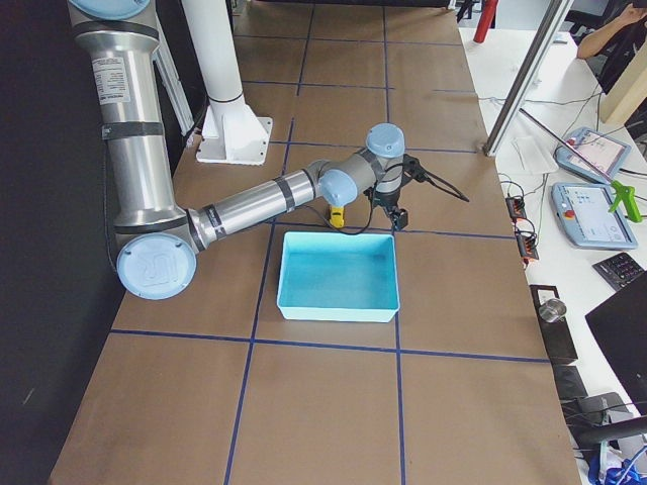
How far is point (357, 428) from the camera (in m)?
0.899
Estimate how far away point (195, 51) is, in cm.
117.1
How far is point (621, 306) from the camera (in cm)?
89.5
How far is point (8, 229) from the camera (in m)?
0.765
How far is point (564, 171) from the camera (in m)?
1.529
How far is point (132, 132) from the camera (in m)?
0.568
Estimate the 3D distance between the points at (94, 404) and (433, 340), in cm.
88.9
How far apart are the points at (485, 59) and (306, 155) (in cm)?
129.4
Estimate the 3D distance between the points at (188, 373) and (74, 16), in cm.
80.4
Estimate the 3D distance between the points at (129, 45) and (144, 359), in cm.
78.2
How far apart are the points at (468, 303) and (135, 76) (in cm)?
98.4
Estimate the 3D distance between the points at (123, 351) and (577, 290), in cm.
139.5
